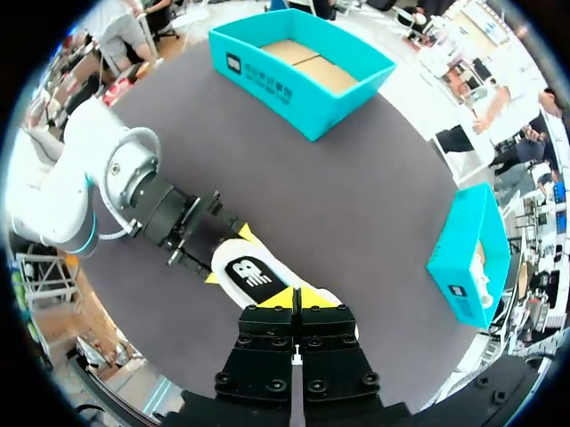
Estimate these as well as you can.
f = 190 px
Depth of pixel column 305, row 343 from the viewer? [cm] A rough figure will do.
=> 7 cm
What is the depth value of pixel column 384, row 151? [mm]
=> 409 mm
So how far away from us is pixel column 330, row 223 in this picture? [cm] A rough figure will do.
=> 36 cm
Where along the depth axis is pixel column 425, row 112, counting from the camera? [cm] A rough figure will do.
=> 156 cm
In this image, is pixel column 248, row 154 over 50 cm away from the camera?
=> no
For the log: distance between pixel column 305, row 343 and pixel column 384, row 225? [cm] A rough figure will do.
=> 36 cm
